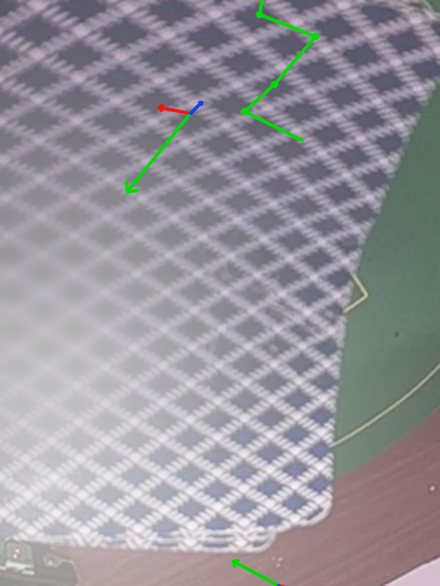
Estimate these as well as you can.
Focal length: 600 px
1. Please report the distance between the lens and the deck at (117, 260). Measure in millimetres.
about 59mm
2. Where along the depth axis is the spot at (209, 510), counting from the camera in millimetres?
about 68mm
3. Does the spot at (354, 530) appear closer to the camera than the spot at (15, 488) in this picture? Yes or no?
no
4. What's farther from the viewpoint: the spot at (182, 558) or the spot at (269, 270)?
the spot at (182, 558)
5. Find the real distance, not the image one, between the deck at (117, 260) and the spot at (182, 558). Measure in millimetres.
about 403mm
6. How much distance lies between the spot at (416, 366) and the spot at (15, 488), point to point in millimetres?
about 340mm
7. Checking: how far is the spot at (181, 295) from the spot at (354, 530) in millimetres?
about 456mm
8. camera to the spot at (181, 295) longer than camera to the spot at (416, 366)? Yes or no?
no
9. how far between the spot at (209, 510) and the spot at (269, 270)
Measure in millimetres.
about 29mm
